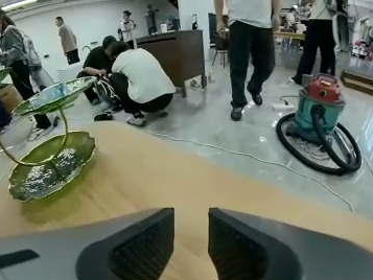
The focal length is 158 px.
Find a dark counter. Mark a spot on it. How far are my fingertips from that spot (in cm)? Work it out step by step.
Where the fingertips would meet: at (180, 206), depth ~ 10.7 cm
Dark counter: at (177, 54), depth ~ 160.3 cm
Ahead = object depth - fingertip depth = 160.3 - 10.7 = 149.6 cm
Right of the fingertips ~ -13.7 cm
Down from the fingertips ~ -88.1 cm
Straight-line distance = sqrt(ahead**2 + right**2 + down**2) = sqrt(149.6**2 + (-13.7)**2 + (-88.1)**2) = 174.2 cm
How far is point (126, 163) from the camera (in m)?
0.336
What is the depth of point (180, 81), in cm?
176.6
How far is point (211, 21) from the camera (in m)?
3.867
